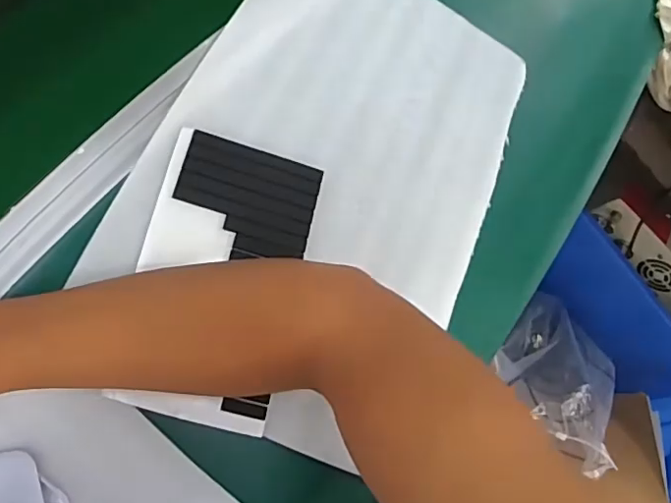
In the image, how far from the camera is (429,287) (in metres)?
0.456

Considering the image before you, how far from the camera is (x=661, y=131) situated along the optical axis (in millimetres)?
687

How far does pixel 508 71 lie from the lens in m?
0.540

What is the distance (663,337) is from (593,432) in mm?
297

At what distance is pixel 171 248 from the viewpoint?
40.3 cm

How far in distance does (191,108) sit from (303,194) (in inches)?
4.12

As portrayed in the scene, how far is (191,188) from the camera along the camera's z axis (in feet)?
1.366

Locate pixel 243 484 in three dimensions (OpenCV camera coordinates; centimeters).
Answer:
(-6.0, 15.8, 38.4)

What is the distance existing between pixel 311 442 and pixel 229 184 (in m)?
0.189

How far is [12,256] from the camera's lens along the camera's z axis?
370 mm

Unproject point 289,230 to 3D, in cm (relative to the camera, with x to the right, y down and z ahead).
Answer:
(-3.3, -1.5, 43.0)

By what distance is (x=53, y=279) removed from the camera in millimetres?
377

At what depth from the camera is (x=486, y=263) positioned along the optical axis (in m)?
0.479

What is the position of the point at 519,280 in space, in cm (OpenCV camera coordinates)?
(15.2, 2.5, 48.4)

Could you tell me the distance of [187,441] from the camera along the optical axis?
0.379 metres

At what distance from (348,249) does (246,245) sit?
7.4cm
